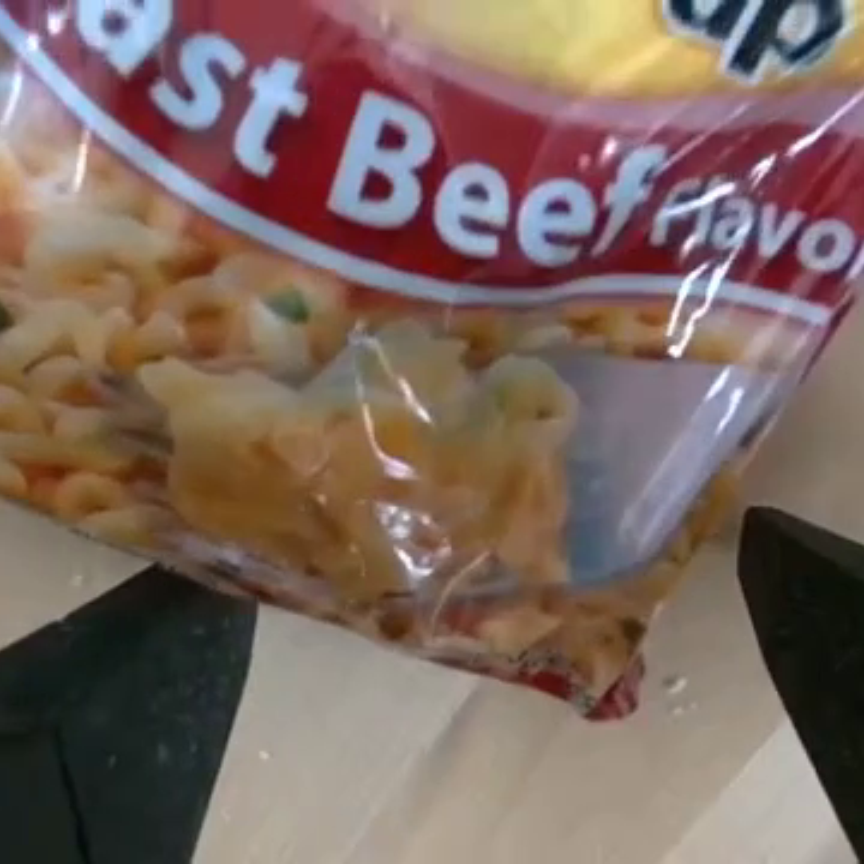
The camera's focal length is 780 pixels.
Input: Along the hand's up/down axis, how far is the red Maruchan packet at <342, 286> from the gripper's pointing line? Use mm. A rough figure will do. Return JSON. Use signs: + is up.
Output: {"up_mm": 44}
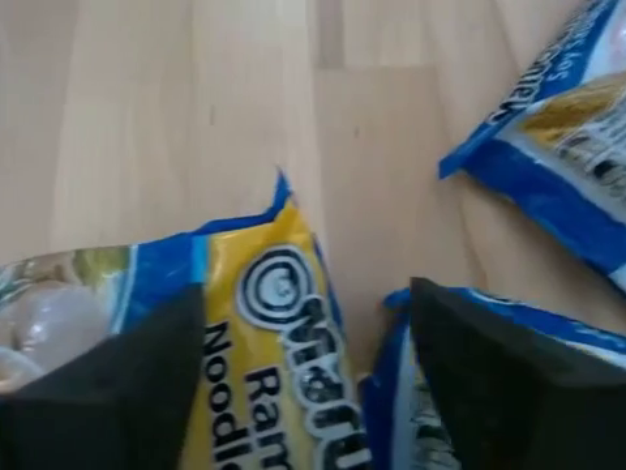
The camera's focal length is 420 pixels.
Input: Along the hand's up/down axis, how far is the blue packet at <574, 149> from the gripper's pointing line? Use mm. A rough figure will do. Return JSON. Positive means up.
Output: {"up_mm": 36}
